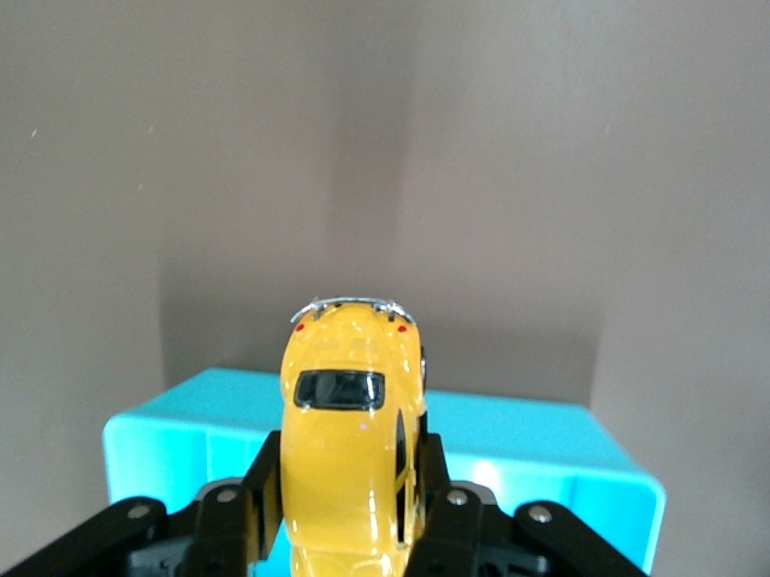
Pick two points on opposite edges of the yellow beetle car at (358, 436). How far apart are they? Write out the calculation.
Real size ≈ 4.0 cm
Edge pixels: (282, 436), (418, 436)
Apparent size = 418 - 282 = 136 px
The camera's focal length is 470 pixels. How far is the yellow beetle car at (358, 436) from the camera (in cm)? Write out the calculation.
Depth = focal length * real size / apparent size = 470 * 4.0 / 136 = 13.8 cm
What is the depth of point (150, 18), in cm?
31.7
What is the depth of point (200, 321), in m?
0.364
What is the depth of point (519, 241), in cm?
32.0
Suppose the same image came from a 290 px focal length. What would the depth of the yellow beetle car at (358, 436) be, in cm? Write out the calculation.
Depth = focal length * real size / apparent size = 290 * 4.0 / 136 = 8.5 cm
